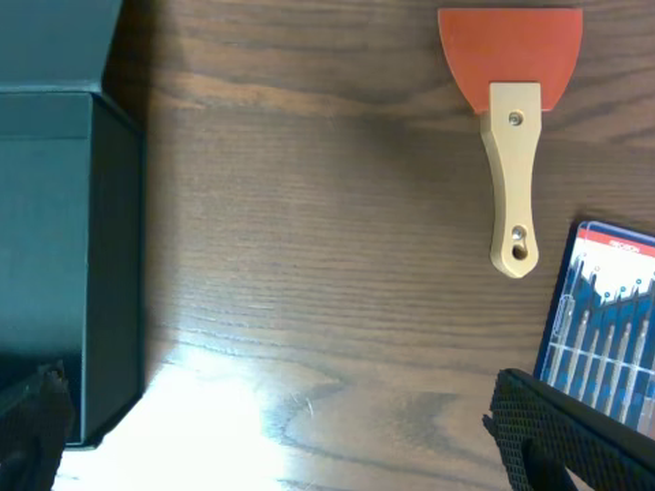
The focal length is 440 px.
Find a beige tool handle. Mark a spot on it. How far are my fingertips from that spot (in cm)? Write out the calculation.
Where the fingertips would meet: pixel (276, 405), depth ~ 9.5 cm
Beige tool handle: pixel (513, 117), depth ~ 29.0 cm
Ahead = object depth - fingertip depth = 29.0 - 9.5 = 19.5 cm
Right of the fingertips ~ 15.6 cm
Down from the fingertips ~ -11.8 cm
Straight-line distance = sqrt(ahead**2 + right**2 + down**2) = sqrt(19.5**2 + 15.6**2 + (-11.8)**2) = 27.6 cm
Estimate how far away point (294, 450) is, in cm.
29.6
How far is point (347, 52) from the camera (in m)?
0.307
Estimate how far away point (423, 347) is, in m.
0.298
